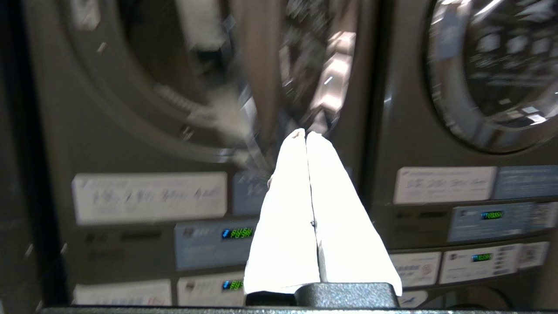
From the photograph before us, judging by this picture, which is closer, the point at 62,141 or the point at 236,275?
the point at 62,141

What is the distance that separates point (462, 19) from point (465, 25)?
13mm

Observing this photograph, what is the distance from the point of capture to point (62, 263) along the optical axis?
593 millimetres

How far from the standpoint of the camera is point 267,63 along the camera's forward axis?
55.3cm

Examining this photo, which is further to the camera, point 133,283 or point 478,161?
point 478,161

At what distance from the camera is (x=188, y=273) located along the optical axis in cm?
63.3

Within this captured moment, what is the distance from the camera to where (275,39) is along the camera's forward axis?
54.1 centimetres

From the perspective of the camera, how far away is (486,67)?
63.4cm

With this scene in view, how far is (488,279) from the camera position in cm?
81.6

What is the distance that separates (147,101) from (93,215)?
24.8 cm

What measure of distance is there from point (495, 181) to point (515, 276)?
0.34 m

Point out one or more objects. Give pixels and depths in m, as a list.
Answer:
- control panel (214, 242): 0.625 m
- grey dryer (130, 108): 0.530 m

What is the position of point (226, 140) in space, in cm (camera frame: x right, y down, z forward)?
(-10.7, -4.2, 59.0)

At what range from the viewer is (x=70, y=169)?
538 millimetres

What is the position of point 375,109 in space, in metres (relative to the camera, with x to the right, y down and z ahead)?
(0.222, -0.116, 0.657)

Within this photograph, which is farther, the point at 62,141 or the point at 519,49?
the point at 519,49

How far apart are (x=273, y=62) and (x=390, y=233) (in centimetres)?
51.2

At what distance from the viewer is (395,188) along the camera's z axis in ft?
2.32
